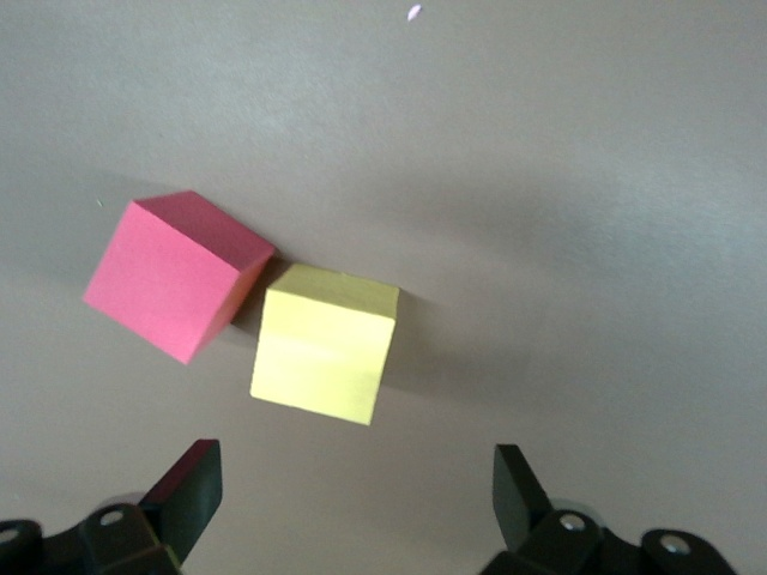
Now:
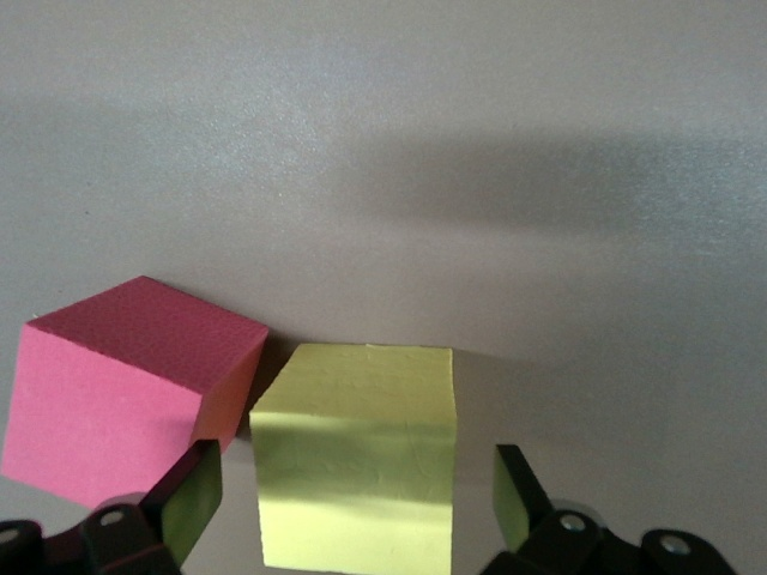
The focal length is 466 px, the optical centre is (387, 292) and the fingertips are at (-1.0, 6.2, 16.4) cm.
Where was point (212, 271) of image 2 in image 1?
[244, 198]
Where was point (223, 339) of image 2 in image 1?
[248, 245]
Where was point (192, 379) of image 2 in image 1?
[232, 261]
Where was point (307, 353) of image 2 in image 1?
[301, 269]
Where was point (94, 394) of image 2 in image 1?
[165, 257]
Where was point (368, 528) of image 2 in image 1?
[325, 379]
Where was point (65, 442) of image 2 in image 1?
[136, 286]
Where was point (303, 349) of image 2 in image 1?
[299, 266]
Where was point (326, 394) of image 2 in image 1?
[315, 291]
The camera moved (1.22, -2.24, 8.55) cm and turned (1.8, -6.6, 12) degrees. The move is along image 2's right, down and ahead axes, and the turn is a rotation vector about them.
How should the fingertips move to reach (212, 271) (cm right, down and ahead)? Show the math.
Same point in image 1: (244, 198)
Lens distortion: small
Without the rotation = (244, 198) rotated by (-1.8, 6.6, -12) degrees = (287, 241)
Parallax in x = 287 - 212 = 75 px
Pixels from centre = 287 - 387 = -100 px
Depth = (focal length * move right - pixels from centre * move ahead) / parallax = (466 * 1.22 - (-100) * 8.55) / 75 = (568.52 - (-855)) / 75 = 1423.52 / 75 = 19.0 cm
Right of the camera = (x - centre x) * depth / focal length = (212 - 387) * 19.0 / 466 = -7.1 cm
Down from the camera = (y - centre y) * depth / focal length = (271 - 292) * 19.0 / 466 = -0.9 cm
Offset = (right, down, depth) - fingertips = (-7.1, -0.9, 19.0) - (-1.0, 6.2, 16.4) = (-6.1, -7.1, 2.6) cm
Between the fingers? no
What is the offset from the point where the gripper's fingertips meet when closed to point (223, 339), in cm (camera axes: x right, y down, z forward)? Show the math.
Same point in image 1: (248, 245)
Lens distortion: small
Without the rotation = (248, 245) rotated by (-1.8, 6.6, -12) degrees = (300, 284)
Parallax in x = 300 - 223 = 77 px
Pixels from centre = 300 - 387 = -87 px
Depth = (focal length * move right - pixels from centre * move ahead) / parallax = (466 * 1.22 - (-87) * 8.55) / 77 = (568.52 - (-743.85)) / 77 = 1312.37 / 77 = 17.0 cm
Right of the camera = (x - centre x) * depth / focal length = (223 - 387) * 17.0 / 466 = -6.0 cm
Down from the camera = (y - centre y) * depth / focal length = (339 - 292) * 17.0 / 466 = 1.7 cm
Offset = (right, down, depth) - fingertips = (-6.0, 1.7, 17.0) - (-1.0, 6.2, 16.4) = (-5.0, -4.5, 0.6) cm
Between the fingers? no
